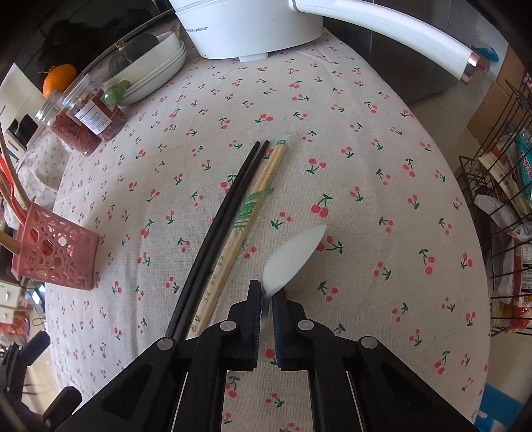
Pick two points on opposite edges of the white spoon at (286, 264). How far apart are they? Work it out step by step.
Real size ~ 1.8 cm
Endpoints: (272, 254), (297, 273)
Apparent size = sqrt((297 - 272)**2 + (273 - 254)**2) = 31 px
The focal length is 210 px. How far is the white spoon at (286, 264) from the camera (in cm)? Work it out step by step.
Distance from the camera = focal length * real size / apparent size = 210 * 1.8 / 31 = 12.2 cm
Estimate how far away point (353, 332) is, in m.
0.109
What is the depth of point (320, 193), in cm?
14.1
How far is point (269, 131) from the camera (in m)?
0.168
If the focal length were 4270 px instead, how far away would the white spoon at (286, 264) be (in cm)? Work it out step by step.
Distance from the camera = focal length * real size / apparent size = 4270 * 1.8 / 31 = 247.9 cm
